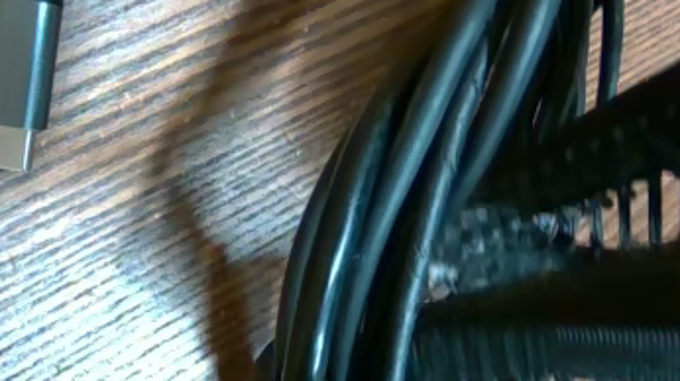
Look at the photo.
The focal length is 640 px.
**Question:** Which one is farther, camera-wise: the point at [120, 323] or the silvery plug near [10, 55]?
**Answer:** My answer is the point at [120, 323].

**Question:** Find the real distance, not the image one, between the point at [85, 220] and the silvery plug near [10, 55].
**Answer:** Approximately 0.035 metres.

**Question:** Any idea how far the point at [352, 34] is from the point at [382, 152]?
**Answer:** Close to 0.051 metres.

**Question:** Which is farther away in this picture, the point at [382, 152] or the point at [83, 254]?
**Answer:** the point at [83, 254]

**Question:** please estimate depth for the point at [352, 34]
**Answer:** 0.137 metres, roughly.

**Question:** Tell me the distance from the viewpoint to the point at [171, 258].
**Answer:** Somewhere near 0.132 metres.

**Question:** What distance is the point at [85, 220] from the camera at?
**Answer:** About 0.120 metres.

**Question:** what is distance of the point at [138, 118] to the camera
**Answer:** 0.119 metres.

